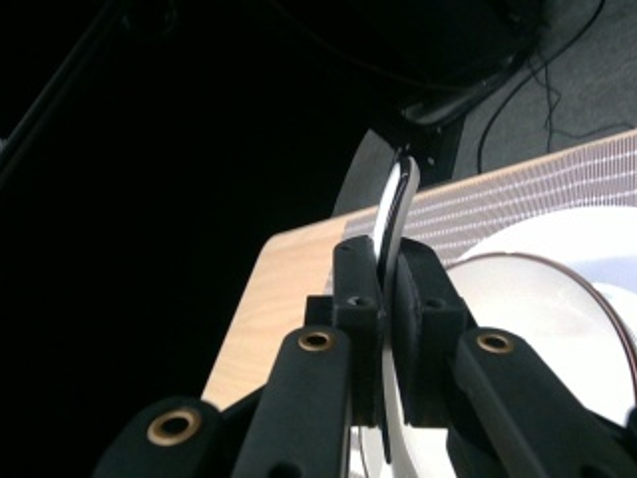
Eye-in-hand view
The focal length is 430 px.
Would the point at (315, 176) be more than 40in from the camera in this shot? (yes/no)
Yes
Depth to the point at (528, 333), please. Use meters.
~0.161m
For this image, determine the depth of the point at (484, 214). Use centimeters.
~29.3cm
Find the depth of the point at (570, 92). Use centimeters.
~120.2cm
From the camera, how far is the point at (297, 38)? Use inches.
~53.4in
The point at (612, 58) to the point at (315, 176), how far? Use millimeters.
~930mm
